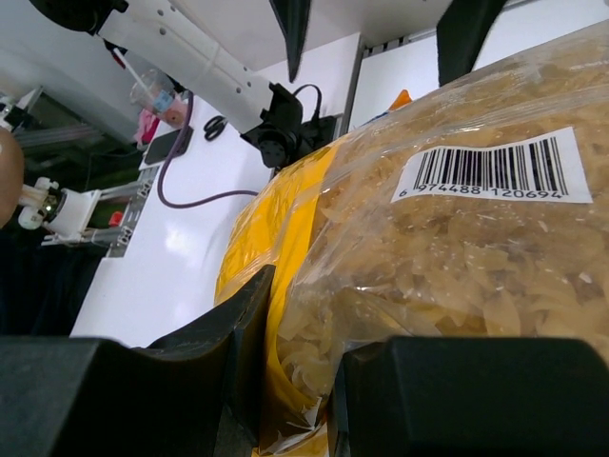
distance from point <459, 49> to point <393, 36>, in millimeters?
~540 mm
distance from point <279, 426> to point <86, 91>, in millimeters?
~3021 mm
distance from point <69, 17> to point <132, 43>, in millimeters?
~56 mm
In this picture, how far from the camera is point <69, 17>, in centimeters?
~34.5 cm
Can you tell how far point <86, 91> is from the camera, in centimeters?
~251.7 cm
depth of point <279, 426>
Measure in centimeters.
~10.2 cm
